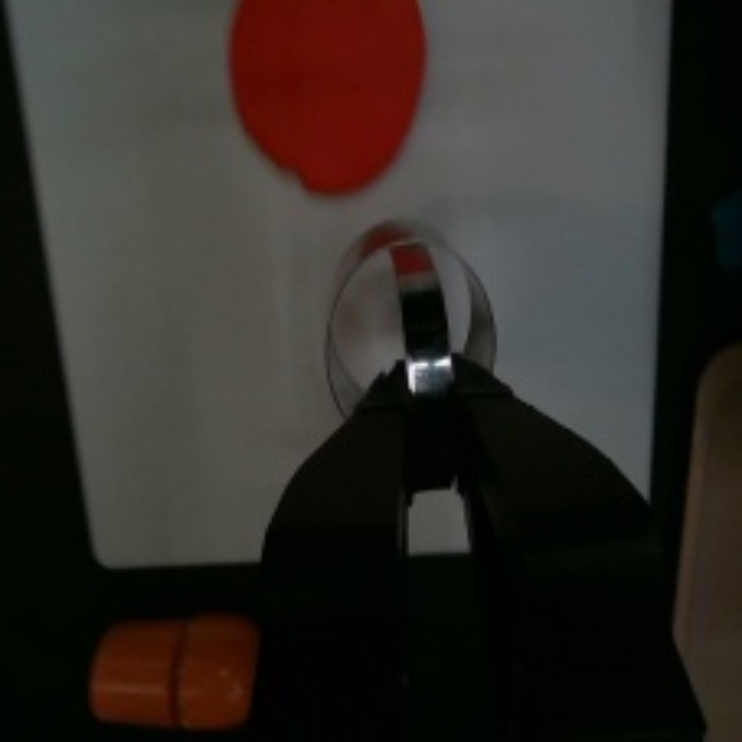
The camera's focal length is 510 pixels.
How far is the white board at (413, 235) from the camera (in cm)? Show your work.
Actual size ≈ 26.0 cm
Edge pixels: (44, 235), (661, 235)
Size in pixels = 661 - 44 = 617 px
Distance from the camera = focal length · actual size / size in pixels = 510 · 26.0 / 617 = 21.5 cm
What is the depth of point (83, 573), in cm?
24.4
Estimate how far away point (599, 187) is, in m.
0.209
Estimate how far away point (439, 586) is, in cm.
24.4
